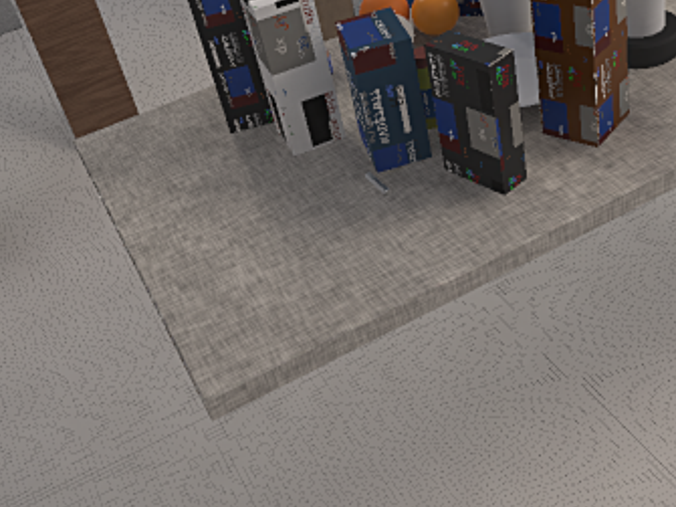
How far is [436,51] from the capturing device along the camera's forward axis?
98.0cm

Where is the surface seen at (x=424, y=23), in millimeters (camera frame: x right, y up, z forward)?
(122, 324, 1318)

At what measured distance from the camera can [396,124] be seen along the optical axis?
1.079 meters

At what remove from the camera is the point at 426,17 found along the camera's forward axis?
1.311 m

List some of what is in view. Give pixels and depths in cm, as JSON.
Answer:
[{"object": "box", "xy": [229, 39], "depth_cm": 117.1}, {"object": "cup", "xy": [505, 1], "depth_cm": 125.3}]

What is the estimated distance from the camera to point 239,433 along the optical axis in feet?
6.076

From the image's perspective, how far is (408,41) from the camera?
40.17 inches

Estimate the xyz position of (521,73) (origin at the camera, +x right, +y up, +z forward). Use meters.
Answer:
(0.239, 0.234, 1.214)

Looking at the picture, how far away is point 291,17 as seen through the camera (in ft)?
3.526

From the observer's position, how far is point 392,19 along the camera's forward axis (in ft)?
3.480

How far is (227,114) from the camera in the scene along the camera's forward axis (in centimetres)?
123.3
